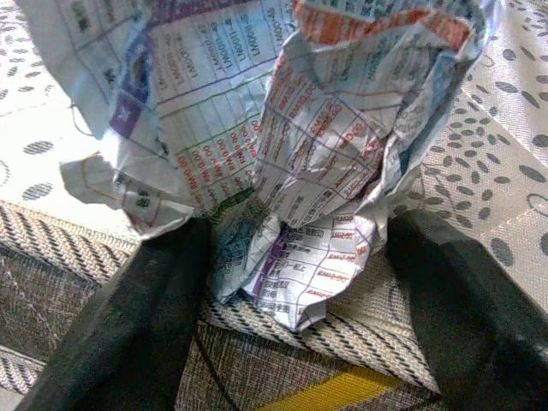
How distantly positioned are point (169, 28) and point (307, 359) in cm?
7.7

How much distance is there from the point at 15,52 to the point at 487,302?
0.17 meters

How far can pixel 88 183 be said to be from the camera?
0.07 meters

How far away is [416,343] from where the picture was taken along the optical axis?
0.08 m

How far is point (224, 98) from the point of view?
0.07 meters

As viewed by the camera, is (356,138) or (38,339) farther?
(38,339)

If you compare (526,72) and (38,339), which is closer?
(38,339)

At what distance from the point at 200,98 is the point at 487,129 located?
4.50 inches

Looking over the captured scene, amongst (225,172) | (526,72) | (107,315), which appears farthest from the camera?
(526,72)

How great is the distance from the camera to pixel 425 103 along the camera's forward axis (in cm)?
6.7

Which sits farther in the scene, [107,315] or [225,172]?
[225,172]

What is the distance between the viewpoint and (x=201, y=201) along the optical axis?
0.08 m

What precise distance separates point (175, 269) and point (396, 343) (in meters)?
0.06

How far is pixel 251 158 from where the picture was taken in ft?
0.27

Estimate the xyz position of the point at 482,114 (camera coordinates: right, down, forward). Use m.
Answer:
(0.083, -0.035, 0.137)

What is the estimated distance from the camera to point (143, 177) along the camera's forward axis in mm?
67

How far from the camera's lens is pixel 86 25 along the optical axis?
2.16 inches

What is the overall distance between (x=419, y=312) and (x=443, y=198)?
4.6 centimetres

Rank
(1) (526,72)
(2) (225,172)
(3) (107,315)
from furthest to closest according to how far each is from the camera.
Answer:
(1) (526,72), (2) (225,172), (3) (107,315)

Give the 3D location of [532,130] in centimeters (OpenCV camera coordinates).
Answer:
(9.9, -2.8, 13.3)

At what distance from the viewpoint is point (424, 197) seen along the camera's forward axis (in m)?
0.11

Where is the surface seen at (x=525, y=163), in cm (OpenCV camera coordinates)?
(8.9, -1.4, 12.3)
